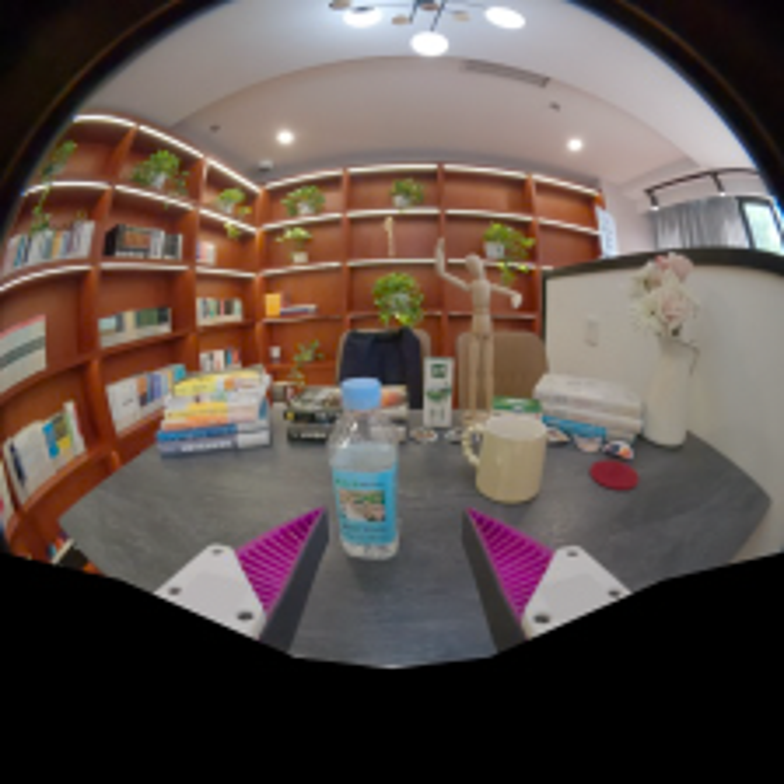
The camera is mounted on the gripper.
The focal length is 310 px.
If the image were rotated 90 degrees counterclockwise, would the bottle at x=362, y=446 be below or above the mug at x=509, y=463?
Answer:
below
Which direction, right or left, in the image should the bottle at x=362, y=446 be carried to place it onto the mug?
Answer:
right
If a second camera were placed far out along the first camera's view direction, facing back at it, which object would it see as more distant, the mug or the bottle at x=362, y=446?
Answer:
the bottle
